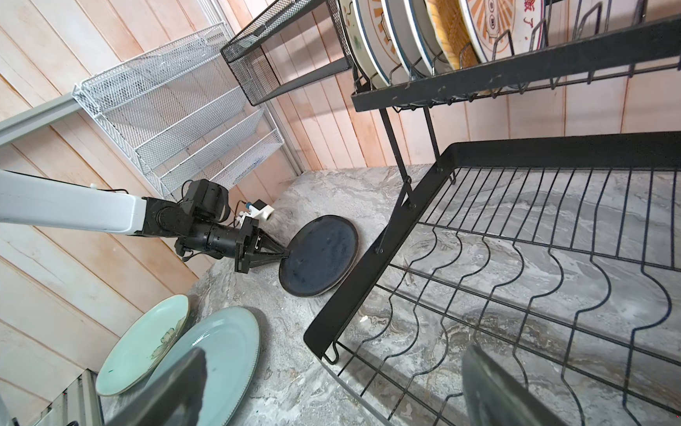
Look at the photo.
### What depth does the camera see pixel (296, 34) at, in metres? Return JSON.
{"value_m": 0.632}

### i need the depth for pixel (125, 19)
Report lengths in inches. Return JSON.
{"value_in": 22.5}

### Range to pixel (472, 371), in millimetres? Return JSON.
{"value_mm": 91}

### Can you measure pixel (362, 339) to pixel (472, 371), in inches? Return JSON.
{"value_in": 11.2}

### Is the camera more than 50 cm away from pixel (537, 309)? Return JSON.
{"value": false}

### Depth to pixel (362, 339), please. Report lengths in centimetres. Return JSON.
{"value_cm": 35.4}

